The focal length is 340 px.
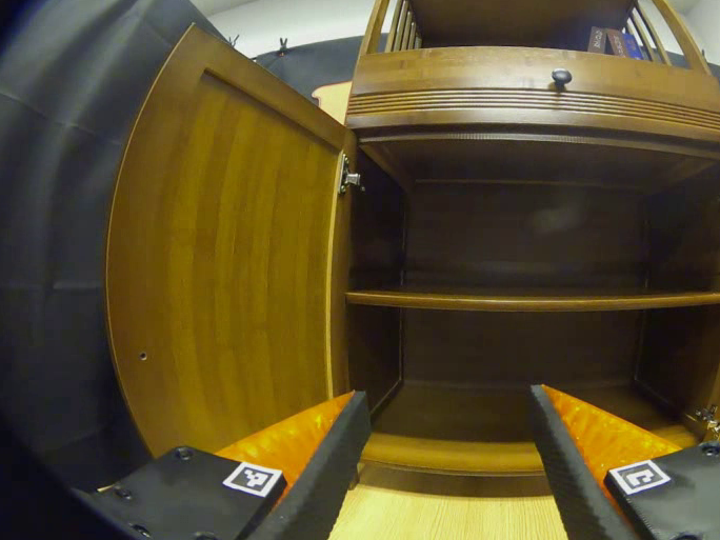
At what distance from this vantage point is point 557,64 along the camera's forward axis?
30.6 centimetres

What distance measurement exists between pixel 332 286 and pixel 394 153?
0.823 feet

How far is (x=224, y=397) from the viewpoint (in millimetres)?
243

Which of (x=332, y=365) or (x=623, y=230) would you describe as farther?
(x=623, y=230)

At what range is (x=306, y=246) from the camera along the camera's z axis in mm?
351

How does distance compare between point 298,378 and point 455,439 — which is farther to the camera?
point 455,439

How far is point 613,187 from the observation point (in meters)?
0.535

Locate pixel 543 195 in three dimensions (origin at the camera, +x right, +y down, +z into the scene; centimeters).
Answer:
(37.3, -17.4, 60.1)

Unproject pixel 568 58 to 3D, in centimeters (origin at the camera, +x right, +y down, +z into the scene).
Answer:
(25.9, -32.4, 29.9)

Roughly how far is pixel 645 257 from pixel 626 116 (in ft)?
1.396

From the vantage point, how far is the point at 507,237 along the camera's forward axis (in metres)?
0.639

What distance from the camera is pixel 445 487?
1.456 feet

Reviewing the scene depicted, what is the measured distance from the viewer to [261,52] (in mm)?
1101

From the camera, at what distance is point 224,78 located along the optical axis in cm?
20.5

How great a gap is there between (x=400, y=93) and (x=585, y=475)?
1.519ft

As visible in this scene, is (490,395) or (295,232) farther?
(490,395)

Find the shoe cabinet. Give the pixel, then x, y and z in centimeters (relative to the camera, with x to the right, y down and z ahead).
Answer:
(544, 280), at (38.0, 3.1, 62.3)

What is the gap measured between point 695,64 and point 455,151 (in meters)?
0.458
